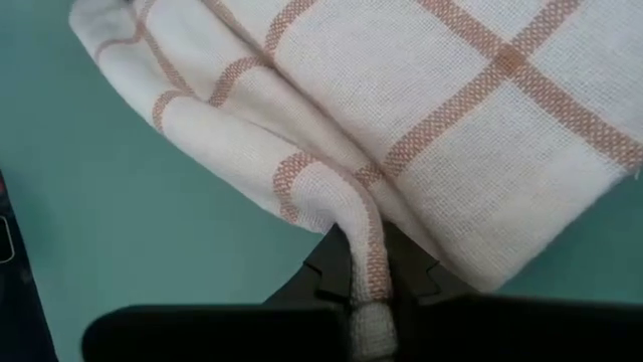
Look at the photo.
Operator: 10 cm: is the towel near <367, 255> farther than that from the camera?
Robot: no
Operator: 10 cm: is the spot at pixel <361, 247> farther than that from the camera?
Robot: no
Operator: 4 cm: is the spot at pixel <600, 224> farther than that from the camera?
Robot: yes
Operator: 5 cm: is the spot at pixel <478, 55> farther than that from the camera?
Robot: yes
Operator: 6 cm: is the spot at pixel <409, 136> farther than that from the camera?
Robot: yes
